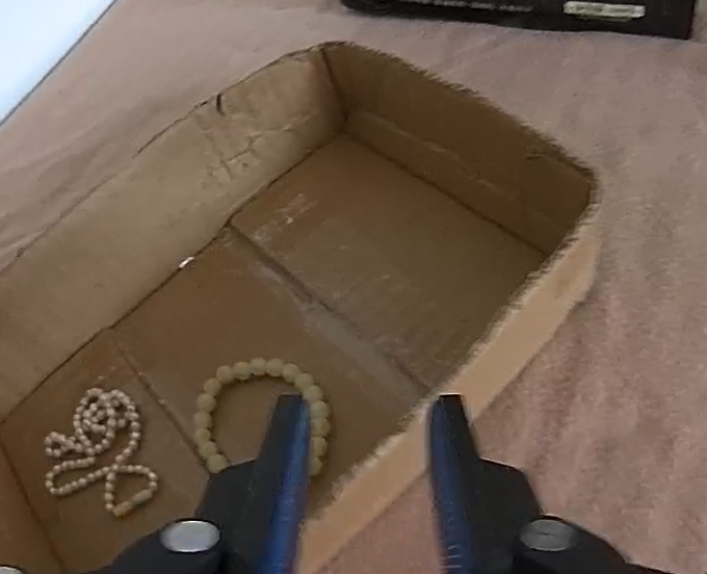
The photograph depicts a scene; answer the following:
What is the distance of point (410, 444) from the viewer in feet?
0.606

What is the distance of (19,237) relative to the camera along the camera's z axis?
355 millimetres

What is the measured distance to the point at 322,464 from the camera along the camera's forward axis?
9.13 inches

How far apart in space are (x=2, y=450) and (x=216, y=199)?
0.163m

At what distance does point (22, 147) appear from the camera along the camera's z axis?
0.416m

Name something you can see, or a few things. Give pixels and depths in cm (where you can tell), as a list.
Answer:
- cream bead bracelet [266,400]
- small pearl strand [100,451]
- cardboard box [575,249]: 19.6 cm

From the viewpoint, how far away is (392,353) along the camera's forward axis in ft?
0.829

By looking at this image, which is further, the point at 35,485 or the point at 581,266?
the point at 35,485

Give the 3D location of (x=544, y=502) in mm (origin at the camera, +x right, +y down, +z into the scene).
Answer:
(66, 76, 209)

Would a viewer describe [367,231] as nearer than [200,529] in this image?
No

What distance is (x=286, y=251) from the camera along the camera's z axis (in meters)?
0.293

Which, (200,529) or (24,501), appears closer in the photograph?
(200,529)

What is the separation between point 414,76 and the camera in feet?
0.853

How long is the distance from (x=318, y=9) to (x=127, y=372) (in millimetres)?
285

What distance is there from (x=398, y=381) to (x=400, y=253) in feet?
0.201

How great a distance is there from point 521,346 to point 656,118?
0.551 ft

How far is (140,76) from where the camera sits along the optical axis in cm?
42.7

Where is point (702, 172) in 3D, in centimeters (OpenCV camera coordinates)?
(16.7, -5.3, 27.1)
